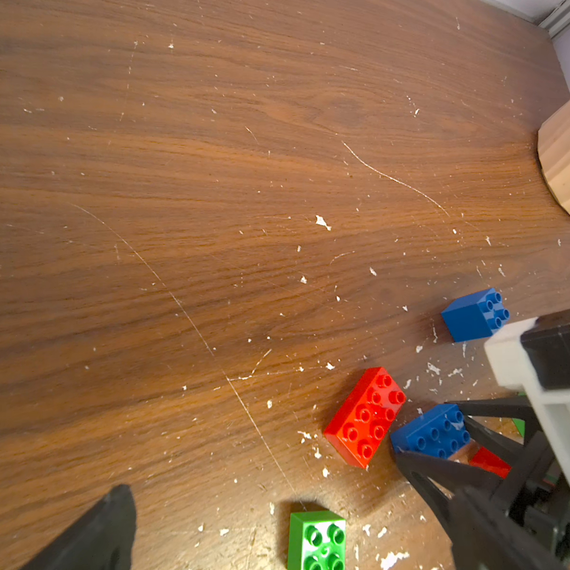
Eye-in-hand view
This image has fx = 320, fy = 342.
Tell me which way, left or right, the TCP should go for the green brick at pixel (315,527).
The answer is right.
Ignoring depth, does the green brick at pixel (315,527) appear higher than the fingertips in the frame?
No.
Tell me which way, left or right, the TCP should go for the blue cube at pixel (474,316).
The answer is right.
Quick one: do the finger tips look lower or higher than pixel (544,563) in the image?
In the image, the finger tips appear higher than pixel (544,563).
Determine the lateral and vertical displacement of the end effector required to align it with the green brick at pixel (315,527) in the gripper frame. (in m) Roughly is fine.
Shift 0.02 meters right and 0.12 meters down.
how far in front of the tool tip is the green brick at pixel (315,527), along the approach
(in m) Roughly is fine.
About 0.06 meters along the axis.
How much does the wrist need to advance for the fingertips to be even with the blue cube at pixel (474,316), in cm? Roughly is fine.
Approximately 19 centimeters.
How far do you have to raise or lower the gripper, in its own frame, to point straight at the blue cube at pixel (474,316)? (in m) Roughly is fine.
The gripper should go 0.05 meters down.
